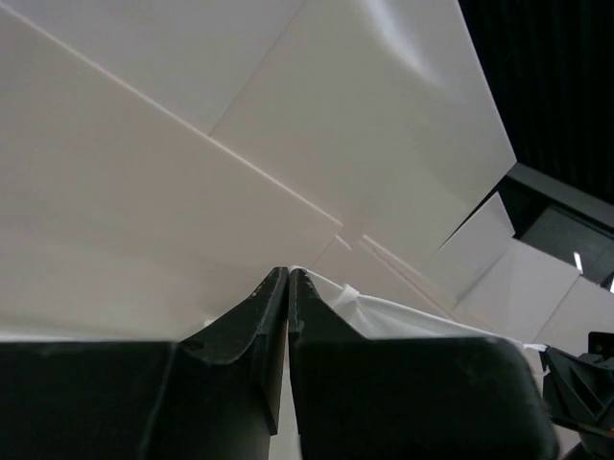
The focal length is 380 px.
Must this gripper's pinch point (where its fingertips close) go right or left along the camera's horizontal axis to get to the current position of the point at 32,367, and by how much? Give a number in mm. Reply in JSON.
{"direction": "left", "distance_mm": 19}

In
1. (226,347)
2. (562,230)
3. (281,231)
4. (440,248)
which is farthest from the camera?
(562,230)

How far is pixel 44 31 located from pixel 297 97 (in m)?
0.475

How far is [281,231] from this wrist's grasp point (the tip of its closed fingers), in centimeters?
89.1

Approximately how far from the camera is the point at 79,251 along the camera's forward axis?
0.745 metres

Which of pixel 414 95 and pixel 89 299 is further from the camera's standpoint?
pixel 414 95

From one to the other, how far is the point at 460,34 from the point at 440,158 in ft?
1.300

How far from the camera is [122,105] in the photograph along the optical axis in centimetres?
64.8

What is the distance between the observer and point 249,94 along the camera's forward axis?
30.40 inches

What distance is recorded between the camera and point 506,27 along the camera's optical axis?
251.2cm

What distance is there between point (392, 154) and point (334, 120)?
0.282m

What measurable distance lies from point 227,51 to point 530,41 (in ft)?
8.679

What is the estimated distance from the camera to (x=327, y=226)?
44.93 inches

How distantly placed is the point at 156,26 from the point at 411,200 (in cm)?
97.3

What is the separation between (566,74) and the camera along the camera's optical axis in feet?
8.411

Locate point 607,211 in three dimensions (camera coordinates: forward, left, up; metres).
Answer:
(3.731, -3.106, 0.243)

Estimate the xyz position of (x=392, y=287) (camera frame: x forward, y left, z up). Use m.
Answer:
(1.016, -0.253, -0.143)

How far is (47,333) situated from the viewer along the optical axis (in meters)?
0.789

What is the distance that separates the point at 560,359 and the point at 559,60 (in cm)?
289.9

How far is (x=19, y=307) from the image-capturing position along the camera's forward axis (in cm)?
74.2

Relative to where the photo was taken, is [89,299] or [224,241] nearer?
[89,299]

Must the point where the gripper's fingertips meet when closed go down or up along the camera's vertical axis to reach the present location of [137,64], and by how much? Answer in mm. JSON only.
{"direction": "up", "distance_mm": 306}

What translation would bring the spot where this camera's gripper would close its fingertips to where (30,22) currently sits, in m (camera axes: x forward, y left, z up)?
(0.377, 0.378, 0.319)

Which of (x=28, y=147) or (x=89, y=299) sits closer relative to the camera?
(x=28, y=147)

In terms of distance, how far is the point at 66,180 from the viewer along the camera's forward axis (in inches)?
26.03

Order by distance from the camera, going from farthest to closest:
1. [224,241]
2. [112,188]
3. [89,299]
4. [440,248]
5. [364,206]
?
[440,248]
[364,206]
[224,241]
[89,299]
[112,188]

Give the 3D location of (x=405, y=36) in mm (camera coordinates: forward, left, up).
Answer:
(913, -260, 489)
